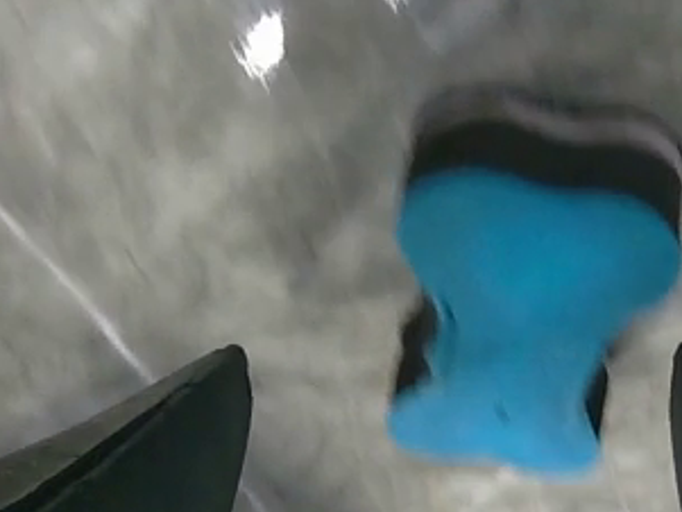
In this photo, of pixel 603,69 and pixel 393,316, the more distant one is pixel 393,316.
Pixel 574,21 has a depth from the camera of 10.8 centimeters.
The depth at pixel 458,189 is 10.8 centimeters.
Pixel 241,365 is at a depth of 15.2 centimeters.
The direct distance between pixel 393,316 and pixel 603,69 works out to 6.6 centimeters.
From where the picture was taken, pixel 631,286 is about 11.3 centimeters away.
From the lens, pixel 658,295 is about 11.4 centimeters away.
